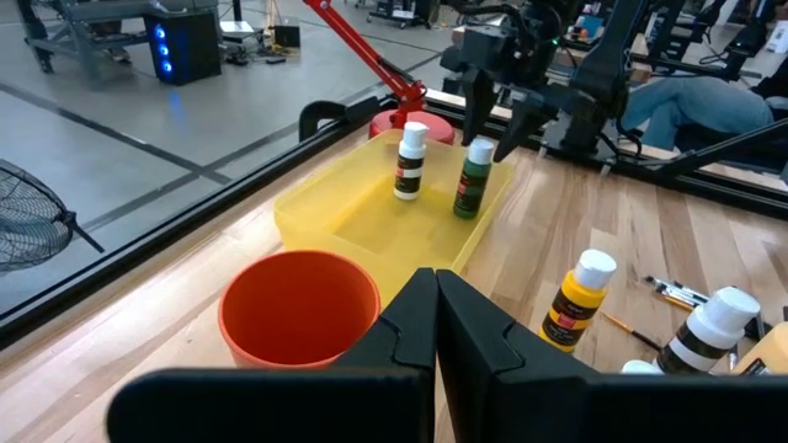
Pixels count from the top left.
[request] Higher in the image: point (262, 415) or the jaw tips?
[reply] the jaw tips
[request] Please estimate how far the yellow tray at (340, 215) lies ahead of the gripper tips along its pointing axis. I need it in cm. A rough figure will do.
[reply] 37cm
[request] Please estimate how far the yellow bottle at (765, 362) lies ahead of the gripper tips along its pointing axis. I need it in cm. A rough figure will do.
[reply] 9cm
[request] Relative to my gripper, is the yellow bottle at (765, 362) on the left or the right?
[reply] right
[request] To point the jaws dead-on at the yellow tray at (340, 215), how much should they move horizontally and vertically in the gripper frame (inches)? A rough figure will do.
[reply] left: 3in, then down: 4in
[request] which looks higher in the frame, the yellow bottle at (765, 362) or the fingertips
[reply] the fingertips
